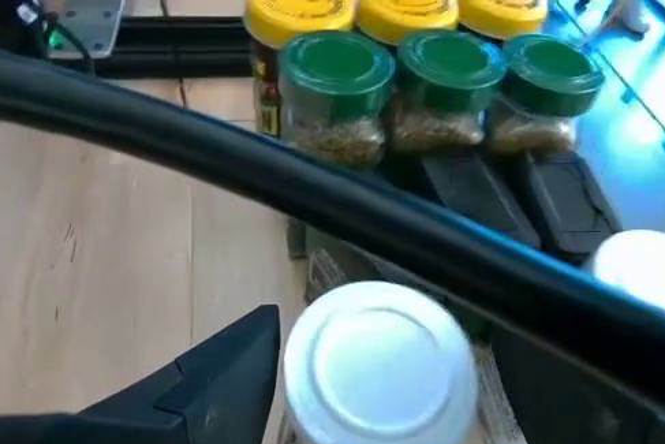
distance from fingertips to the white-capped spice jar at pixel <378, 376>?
2.0 cm.
